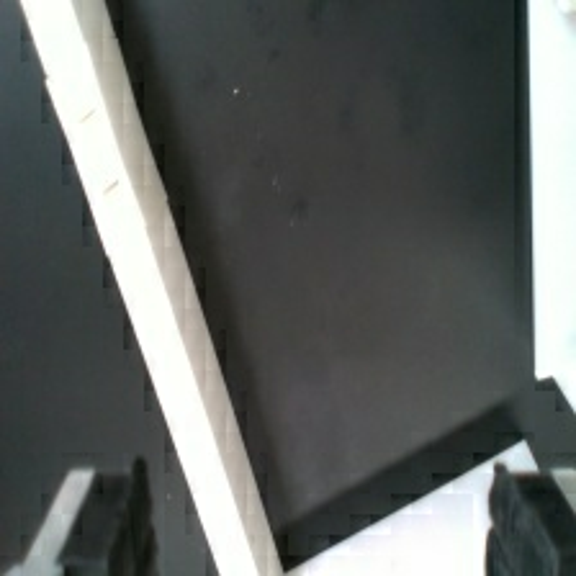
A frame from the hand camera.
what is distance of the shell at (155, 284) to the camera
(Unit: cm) about 19.5 centimeters
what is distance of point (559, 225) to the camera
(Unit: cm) about 20.8 centimeters
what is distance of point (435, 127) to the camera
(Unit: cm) about 20.2 centimeters
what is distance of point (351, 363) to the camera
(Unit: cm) about 23.1 centimeters
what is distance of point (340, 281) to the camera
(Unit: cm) about 22.1 centimeters
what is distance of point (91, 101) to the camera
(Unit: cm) about 18.0 centimeters
